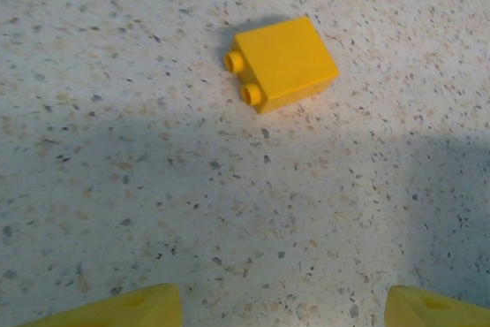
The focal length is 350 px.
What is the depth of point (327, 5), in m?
0.182
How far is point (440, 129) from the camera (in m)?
0.184
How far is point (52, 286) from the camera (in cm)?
11.2
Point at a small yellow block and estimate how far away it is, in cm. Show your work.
Location: (282, 64)
Endpoints: (239, 78), (324, 45)
Apparent size = √((324 - 239)² + (78 - 45)²) = 91 px
Real size ≈ 4.1 cm
Depth = focal length × real size / apparent size = 350 × 4.1 / 91 = 15.8 cm
